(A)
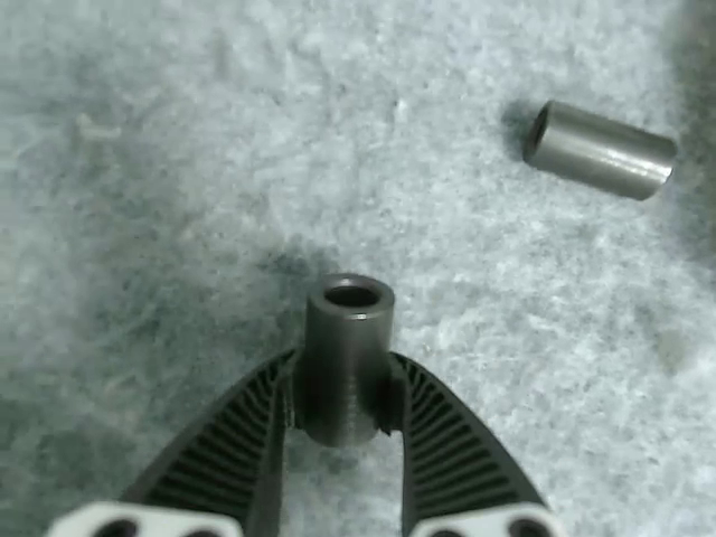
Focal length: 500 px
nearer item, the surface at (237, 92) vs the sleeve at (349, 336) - The sleeve at (349, 336).
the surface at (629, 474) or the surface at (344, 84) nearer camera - The surface at (629, 474).
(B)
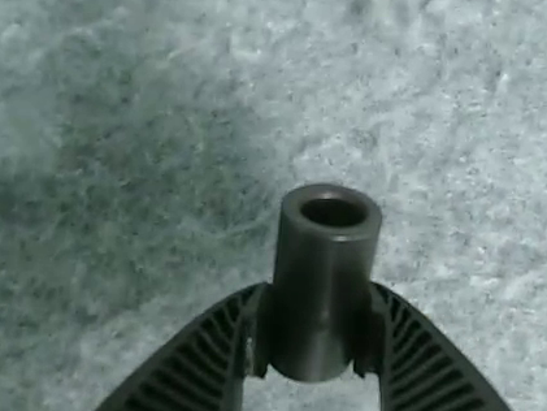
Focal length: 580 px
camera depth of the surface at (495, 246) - 169 mm.
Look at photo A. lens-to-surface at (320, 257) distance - 132 mm.
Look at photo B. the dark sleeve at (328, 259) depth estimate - 108 mm.
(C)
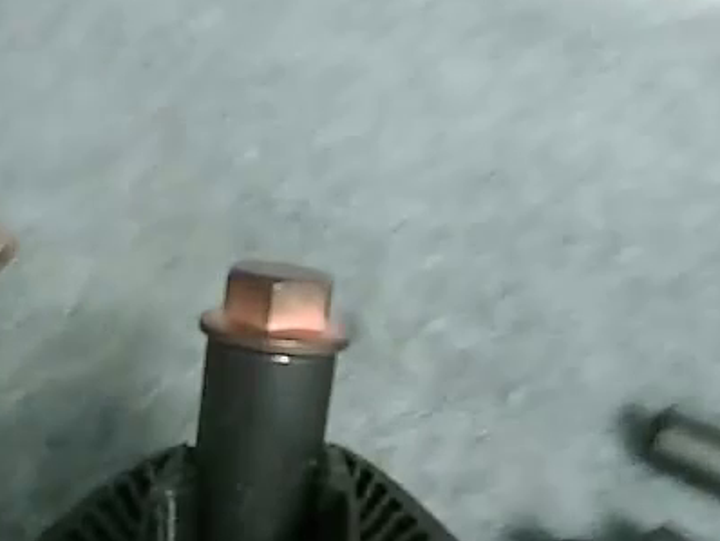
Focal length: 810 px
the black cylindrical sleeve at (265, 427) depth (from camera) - 105 mm.
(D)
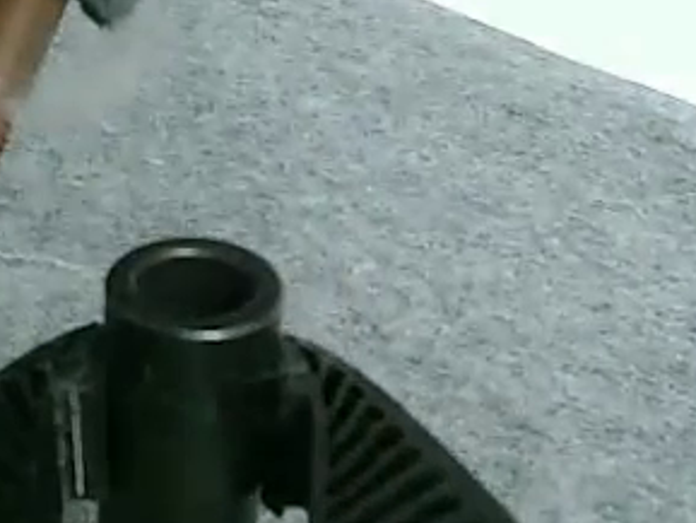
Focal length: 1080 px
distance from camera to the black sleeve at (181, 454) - 114 mm.
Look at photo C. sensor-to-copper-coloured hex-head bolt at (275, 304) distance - 103 mm.
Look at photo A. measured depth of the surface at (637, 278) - 137 mm.
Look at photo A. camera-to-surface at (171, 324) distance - 125 mm.
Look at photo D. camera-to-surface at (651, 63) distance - 429 mm.
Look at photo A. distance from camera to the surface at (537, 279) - 135 mm.
